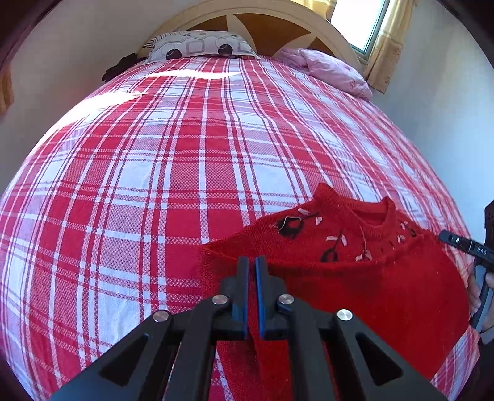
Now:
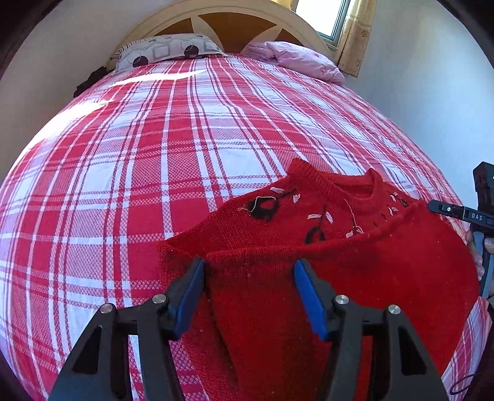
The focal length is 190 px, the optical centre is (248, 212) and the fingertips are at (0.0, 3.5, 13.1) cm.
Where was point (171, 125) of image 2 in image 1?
[208, 131]
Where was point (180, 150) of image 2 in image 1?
[218, 159]
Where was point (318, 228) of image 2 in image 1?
[333, 249]
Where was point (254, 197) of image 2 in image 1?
[284, 216]
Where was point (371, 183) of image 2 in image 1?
[385, 211]
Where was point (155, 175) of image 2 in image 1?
[193, 181]
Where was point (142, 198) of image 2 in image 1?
[181, 202]
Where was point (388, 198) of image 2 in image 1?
[398, 227]
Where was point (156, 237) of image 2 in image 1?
[193, 241]
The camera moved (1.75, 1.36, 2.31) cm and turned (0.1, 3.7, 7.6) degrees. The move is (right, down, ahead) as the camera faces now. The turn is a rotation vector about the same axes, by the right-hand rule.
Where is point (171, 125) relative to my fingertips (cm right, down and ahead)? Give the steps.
Same point in image 1: (208, 131)
Lens distortion: too large to triangulate
Depth ≈ 24.1 cm
Right of the camera ≈ -11.3 cm
Down from the camera ≈ -12.8 cm
From the fingertips = (right, down, depth) - fingertips = (-11.3, -12.8, 24.1) - (0.0, 3.5, 13.1) = (-11.3, -16.3, 11.0) cm
Would closing now pinch that exact spot? no
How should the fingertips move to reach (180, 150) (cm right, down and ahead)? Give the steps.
Same point in image 1: (218, 159)
Lens distortion: too large to triangulate
Depth ≈ 20.4 cm
Right of the camera ≈ -7.9 cm
Down from the camera ≈ -7.3 cm
From the fingertips = (right, down, depth) - fingertips = (-7.9, -7.3, 20.4) - (0.0, 3.5, 13.1) = (-7.9, -10.8, 7.3) cm
Would closing now pinch that exact spot? no
